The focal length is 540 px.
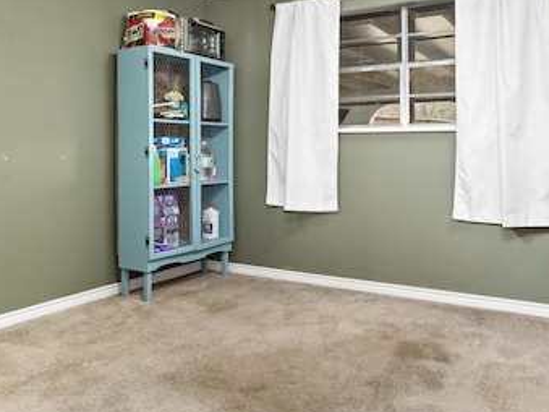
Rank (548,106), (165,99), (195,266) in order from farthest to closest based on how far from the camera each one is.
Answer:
1. (195,266)
2. (165,99)
3. (548,106)

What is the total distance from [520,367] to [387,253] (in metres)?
1.44

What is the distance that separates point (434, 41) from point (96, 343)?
2.94 m

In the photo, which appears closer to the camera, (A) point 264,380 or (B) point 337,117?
(A) point 264,380

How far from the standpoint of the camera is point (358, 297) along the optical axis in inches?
150

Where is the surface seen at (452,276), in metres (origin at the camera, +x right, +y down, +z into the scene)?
(1.22, 0.48, 3.63)

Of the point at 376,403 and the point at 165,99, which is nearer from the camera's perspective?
the point at 376,403

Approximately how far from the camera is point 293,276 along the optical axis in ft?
14.2

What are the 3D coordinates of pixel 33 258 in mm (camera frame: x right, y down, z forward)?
(-1500, 324, 3456)

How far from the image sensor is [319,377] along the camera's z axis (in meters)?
2.50

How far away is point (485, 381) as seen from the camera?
2401mm

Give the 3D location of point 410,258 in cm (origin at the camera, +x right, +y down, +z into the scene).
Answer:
(97, 37, 379)

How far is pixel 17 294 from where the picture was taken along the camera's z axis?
3376 millimetres

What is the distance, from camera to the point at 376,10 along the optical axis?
3.87 m

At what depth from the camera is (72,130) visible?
12.0 ft

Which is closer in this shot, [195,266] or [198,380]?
[198,380]

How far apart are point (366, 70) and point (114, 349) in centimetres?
257

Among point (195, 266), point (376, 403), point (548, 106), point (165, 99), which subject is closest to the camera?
point (376, 403)

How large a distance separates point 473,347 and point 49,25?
3.20 meters

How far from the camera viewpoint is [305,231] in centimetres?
425

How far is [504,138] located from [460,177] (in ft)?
1.25

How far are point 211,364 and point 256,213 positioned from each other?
1961 mm

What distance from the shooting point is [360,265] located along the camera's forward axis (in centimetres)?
401
